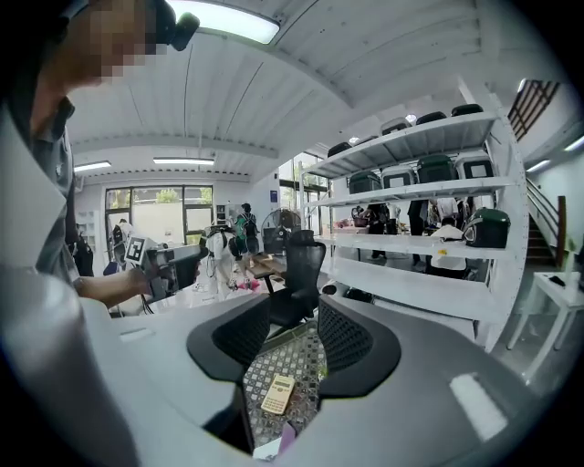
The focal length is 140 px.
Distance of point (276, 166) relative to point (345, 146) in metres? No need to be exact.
I'd say 2.3 m.
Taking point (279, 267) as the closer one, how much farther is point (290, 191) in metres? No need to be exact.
3.0 m.
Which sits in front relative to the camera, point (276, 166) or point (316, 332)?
Point (316, 332) is nearer.
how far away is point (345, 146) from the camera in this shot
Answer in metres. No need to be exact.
Around 1.3 m.
